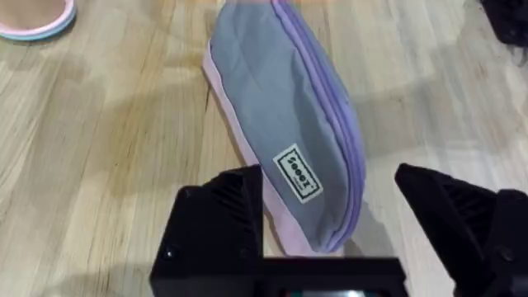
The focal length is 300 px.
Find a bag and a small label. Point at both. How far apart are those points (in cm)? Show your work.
Bag: pixel (277, 85), depth: about 20.8 cm
Small label: pixel (298, 172), depth: about 20.5 cm
Difference in the image plane: about 6.2 cm
Depth difference = 20.8 - 20.5 = 0.3 cm
Straight-line distance = sqrt(difference in the image plane^2 + depth difference^2) = sqrt(6.2^2 + 0.3^2) = 6.2 cm
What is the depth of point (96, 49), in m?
0.297
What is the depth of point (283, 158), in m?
0.210
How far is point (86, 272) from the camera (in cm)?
21.5
